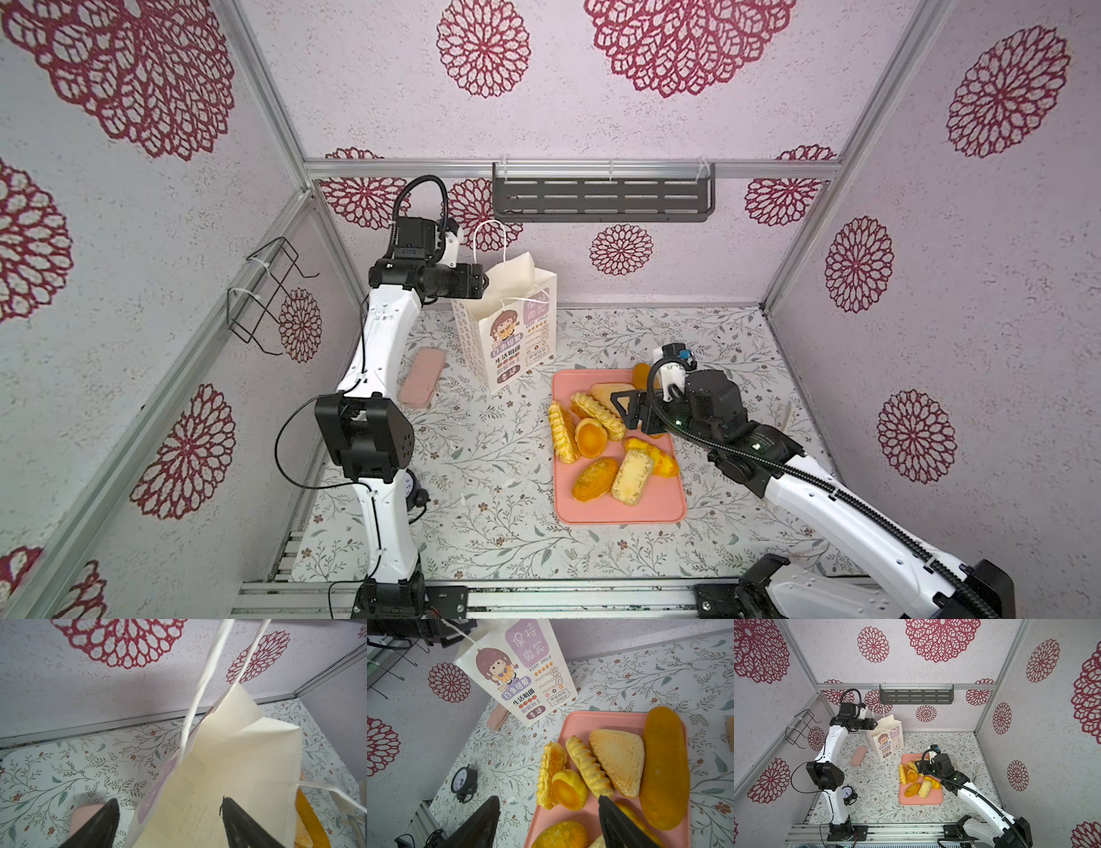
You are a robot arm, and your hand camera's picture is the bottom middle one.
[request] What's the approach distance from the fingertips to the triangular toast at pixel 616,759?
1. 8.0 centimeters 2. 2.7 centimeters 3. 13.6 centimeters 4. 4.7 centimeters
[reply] 3.
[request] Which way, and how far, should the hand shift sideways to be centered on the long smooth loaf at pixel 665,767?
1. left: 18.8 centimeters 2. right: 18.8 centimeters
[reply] 2.
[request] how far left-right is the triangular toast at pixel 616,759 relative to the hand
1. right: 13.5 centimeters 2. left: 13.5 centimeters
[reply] 1.
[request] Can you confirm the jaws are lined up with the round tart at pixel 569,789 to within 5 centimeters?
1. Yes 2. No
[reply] 2.
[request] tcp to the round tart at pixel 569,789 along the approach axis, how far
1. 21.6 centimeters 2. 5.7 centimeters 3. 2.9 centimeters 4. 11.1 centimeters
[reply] 4.
